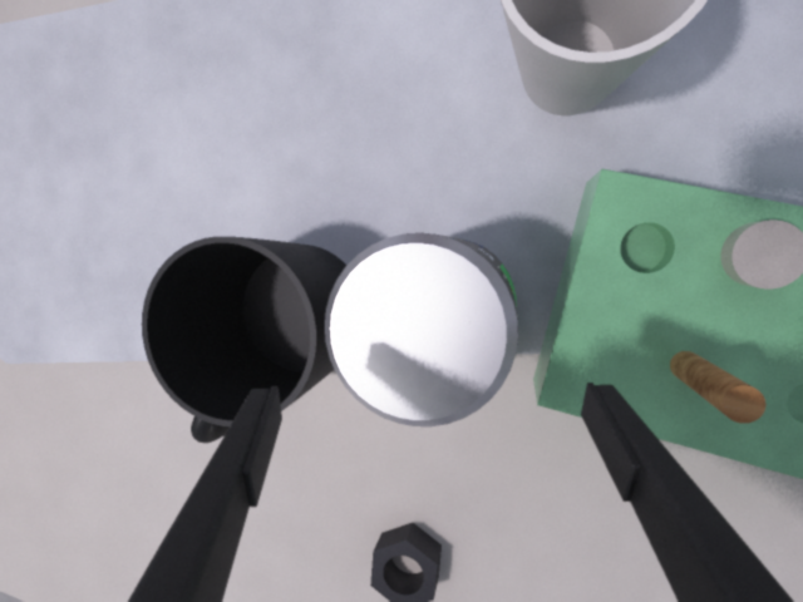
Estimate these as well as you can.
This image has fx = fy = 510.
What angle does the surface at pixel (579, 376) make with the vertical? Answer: ~90°.
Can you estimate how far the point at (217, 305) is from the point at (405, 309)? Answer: ~15.1 cm.
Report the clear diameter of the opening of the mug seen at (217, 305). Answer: ~8.2 cm.
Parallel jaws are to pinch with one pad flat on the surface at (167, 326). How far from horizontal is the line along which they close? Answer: ~1°.
